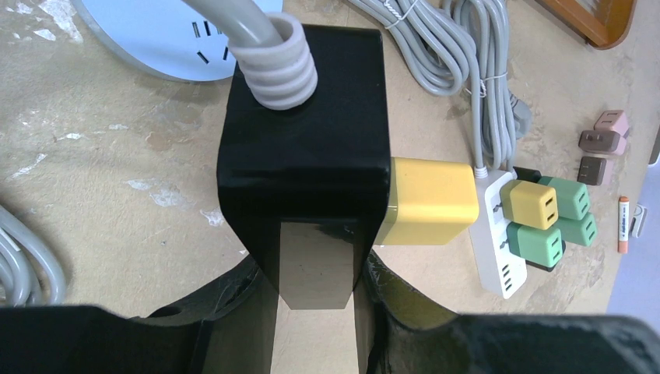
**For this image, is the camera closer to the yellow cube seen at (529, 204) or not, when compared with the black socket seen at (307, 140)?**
No.

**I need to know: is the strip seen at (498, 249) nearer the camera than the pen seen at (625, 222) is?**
Yes.

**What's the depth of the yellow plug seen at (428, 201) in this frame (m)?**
0.122 m.

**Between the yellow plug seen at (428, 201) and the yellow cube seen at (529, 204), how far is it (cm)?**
25.8 cm.

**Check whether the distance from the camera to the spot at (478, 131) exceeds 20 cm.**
Yes.

